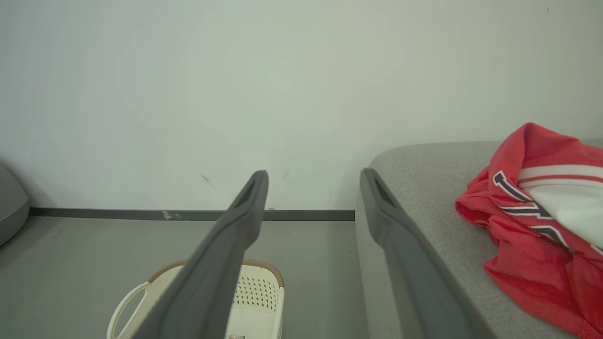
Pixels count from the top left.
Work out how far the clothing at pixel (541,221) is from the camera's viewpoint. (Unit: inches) 7.2 inches.
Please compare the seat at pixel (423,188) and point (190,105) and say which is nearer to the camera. The seat at pixel (423,188).
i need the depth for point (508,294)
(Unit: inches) 7.9 inches.
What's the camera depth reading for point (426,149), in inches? 17.7 inches.
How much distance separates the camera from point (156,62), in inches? 21.6 inches.
